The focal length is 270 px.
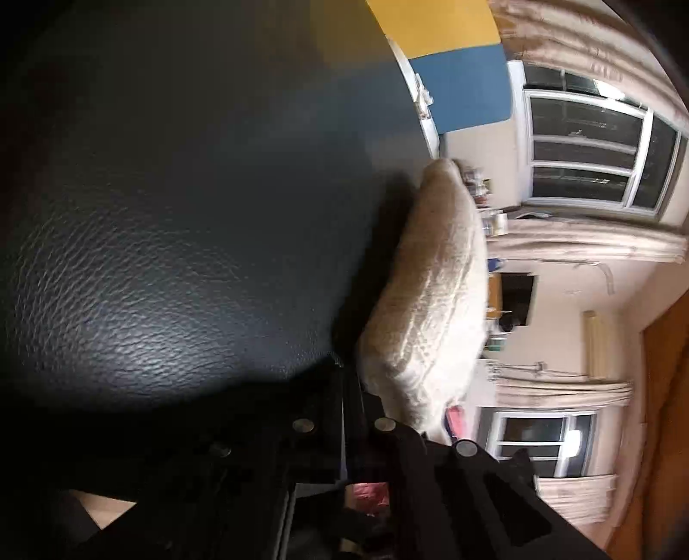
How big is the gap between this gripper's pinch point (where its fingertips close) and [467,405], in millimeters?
2924

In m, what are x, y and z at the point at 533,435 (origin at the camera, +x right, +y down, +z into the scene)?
(2.173, 1.527, 2.093)

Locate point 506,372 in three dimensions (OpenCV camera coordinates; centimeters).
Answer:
(188.1, 82.2, 248.7)

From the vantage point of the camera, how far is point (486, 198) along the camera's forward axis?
130.9 centimetres

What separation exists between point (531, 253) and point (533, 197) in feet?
1.34

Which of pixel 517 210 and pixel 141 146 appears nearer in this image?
pixel 141 146

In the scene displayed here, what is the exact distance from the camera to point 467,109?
30.71 inches

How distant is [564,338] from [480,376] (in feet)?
3.75

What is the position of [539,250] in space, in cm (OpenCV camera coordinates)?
(135.7, -33.8, 140.3)

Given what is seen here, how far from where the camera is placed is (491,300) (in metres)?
2.04

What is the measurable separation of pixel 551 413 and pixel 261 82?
11.118 ft

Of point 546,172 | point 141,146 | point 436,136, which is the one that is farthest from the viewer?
point 546,172

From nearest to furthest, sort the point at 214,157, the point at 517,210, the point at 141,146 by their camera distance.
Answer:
the point at 141,146
the point at 214,157
the point at 517,210

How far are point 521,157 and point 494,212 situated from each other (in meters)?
0.41

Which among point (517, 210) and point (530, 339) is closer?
point (517, 210)

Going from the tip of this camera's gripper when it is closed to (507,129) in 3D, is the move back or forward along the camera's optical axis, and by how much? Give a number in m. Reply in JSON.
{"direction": "forward", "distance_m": 0.860}

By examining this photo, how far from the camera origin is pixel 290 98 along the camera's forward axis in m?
0.09

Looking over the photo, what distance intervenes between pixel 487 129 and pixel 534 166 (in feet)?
1.53

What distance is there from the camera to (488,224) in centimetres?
133.3

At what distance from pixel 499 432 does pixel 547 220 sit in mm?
2272

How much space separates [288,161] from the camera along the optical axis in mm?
93

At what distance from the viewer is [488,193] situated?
1337 millimetres

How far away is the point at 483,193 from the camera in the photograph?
4.085 feet

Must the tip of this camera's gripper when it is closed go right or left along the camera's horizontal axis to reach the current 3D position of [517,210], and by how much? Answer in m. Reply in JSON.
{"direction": "right", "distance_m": 1.220}

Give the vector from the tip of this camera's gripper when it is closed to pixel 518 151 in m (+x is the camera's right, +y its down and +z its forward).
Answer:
(1.041, -0.900, 0.971)

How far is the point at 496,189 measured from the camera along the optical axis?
1.36m

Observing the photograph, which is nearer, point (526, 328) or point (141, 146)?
point (141, 146)
